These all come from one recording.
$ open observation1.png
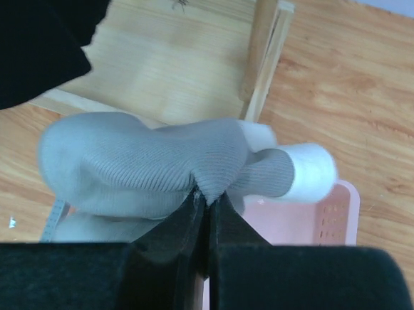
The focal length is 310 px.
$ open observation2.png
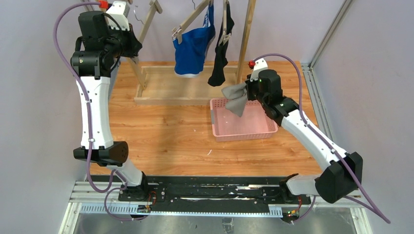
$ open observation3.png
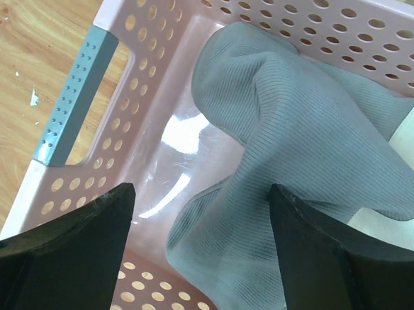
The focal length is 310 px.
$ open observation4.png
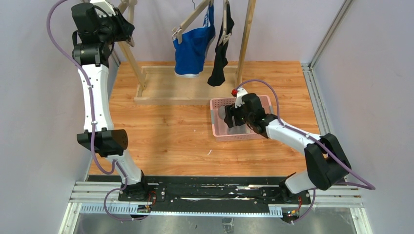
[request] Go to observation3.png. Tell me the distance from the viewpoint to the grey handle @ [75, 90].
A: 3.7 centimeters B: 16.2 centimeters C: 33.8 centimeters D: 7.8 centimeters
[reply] B
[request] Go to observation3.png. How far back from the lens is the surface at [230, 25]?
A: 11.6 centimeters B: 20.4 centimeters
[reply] B
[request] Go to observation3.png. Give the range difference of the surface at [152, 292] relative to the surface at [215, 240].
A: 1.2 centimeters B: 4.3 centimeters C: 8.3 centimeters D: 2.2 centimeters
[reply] B
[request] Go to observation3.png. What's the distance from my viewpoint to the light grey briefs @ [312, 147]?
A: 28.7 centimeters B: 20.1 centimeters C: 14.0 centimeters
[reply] C
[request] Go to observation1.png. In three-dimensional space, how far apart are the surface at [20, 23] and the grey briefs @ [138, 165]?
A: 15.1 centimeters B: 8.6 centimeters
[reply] B
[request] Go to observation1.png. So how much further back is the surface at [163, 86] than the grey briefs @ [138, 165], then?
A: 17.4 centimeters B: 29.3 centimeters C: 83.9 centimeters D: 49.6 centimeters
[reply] B
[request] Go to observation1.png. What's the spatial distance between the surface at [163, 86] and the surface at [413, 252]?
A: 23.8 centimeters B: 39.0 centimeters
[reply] B
